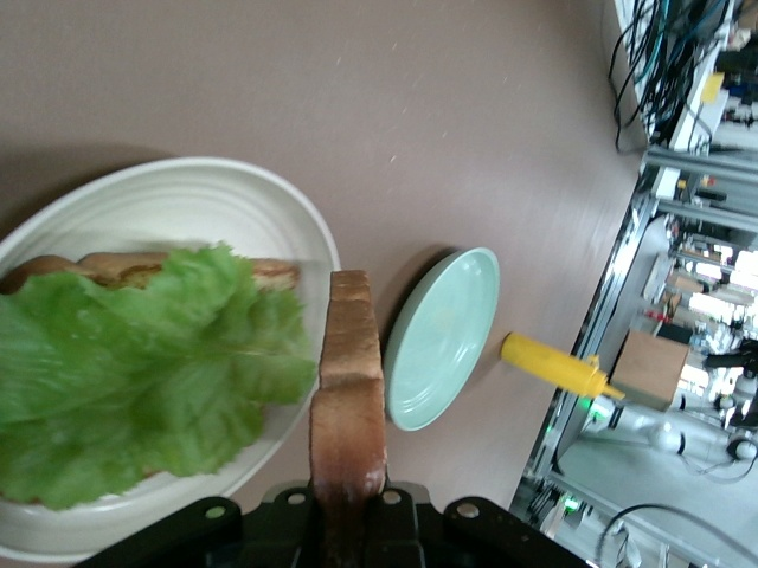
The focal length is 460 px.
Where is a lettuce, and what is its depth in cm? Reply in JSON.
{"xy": [130, 383], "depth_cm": 18.1}
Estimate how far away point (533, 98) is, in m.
0.498
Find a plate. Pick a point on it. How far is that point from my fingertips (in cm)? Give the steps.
Where the fingertips would meet: at (354, 462), depth ≈ 16.4 cm
Plate: at (441, 330), depth ≈ 49.5 cm
Forward = object depth − fingertip depth = 49.5 − 16.4 = 33.1 cm
Right of the fingertips ≈ 7.3 cm
Down from the fingertips ≈ -1.7 cm
Total distance = √(forward² + right² + down²) = √(33.1² + 7.3² + (-1.7)²) = 33.9 cm
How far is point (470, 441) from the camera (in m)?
0.761
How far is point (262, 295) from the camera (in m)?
0.237
